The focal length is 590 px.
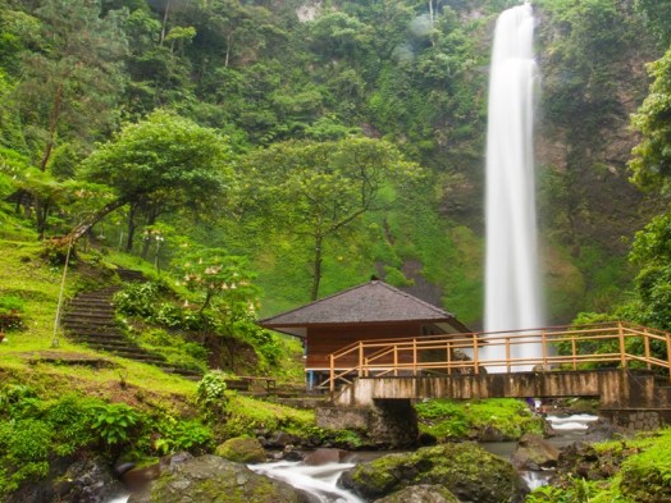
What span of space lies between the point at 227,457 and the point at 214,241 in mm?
25449

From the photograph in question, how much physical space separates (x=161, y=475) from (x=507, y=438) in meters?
11.4

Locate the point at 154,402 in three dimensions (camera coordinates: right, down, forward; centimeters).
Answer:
(-348, 291, 1146)

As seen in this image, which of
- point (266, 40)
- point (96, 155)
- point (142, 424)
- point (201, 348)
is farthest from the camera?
point (266, 40)

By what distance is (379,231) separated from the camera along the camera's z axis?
3934cm

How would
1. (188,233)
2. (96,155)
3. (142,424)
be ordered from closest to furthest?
(142,424) < (96,155) < (188,233)

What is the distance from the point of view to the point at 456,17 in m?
52.8

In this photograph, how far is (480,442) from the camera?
16.6 m

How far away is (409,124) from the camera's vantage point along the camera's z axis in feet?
151

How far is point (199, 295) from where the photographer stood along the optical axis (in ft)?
64.4

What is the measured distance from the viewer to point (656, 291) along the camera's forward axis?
17406 mm

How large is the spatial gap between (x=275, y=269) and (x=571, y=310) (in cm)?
1815

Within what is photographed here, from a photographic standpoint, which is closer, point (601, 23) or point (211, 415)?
point (211, 415)

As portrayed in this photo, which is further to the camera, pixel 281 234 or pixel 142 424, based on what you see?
pixel 281 234

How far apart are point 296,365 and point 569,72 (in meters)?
29.1

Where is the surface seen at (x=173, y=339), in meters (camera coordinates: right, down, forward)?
(-4.69, 2.57, 17.28)

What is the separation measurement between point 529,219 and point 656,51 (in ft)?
44.9

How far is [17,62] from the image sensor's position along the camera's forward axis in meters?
33.3

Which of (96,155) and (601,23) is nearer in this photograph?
(96,155)

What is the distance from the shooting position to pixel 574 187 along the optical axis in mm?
38550

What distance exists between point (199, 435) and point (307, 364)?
8.23 metres

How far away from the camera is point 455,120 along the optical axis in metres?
44.3

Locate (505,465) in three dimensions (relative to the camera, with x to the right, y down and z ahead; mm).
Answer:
(2894, 3644, 9863)
